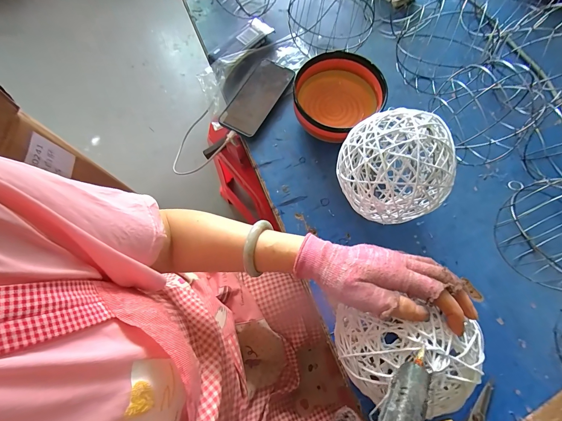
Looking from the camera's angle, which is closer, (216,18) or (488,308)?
(488,308)

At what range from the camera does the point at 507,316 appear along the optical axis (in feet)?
1.359

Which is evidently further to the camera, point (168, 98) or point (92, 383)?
point (168, 98)

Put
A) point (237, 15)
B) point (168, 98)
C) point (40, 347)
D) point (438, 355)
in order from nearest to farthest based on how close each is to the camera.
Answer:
point (40, 347), point (438, 355), point (237, 15), point (168, 98)

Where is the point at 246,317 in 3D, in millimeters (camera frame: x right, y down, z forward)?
(-60, 188, 499)

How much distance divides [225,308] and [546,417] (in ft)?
1.558

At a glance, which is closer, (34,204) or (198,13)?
(34,204)

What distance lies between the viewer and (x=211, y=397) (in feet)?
1.099

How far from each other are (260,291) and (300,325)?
0.094 metres

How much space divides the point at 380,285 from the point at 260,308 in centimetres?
28.8

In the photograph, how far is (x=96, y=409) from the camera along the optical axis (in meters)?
0.188

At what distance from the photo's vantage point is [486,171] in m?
0.495

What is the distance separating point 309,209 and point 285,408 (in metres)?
0.388

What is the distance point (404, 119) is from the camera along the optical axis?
35.2 cm

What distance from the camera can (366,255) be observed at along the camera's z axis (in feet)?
0.976

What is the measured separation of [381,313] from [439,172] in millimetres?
185

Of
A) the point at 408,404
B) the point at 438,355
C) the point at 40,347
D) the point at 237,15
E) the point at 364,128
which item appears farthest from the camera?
the point at 237,15

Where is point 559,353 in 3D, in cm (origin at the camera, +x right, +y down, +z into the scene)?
(39.5, 20.4, 40.1)

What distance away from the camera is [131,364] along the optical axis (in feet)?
0.699

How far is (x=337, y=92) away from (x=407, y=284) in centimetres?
36.3

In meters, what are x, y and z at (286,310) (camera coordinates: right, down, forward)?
(0.011, 0.179, 0.508)

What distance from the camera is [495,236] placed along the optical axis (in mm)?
457

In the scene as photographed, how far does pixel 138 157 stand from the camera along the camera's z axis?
146.9cm
